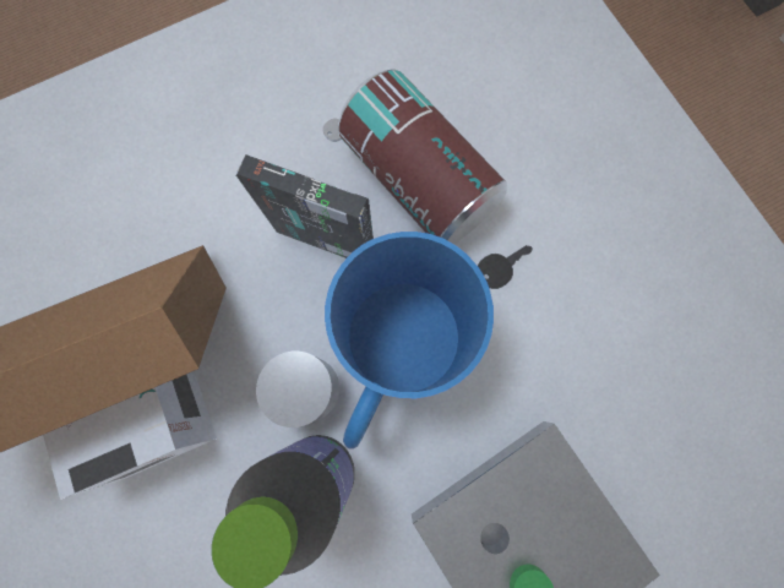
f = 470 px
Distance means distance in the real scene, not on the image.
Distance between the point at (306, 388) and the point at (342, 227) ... 10.5 centimetres
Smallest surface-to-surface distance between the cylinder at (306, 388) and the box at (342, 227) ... 7.9 centimetres
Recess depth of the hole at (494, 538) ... 1.8 centimetres
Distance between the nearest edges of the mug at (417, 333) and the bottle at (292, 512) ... 1.0 centimetres
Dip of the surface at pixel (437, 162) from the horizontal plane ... 9°
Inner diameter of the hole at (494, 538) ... 1.9 centimetres
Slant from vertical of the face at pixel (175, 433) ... 1°
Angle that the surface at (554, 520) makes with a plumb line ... 90°
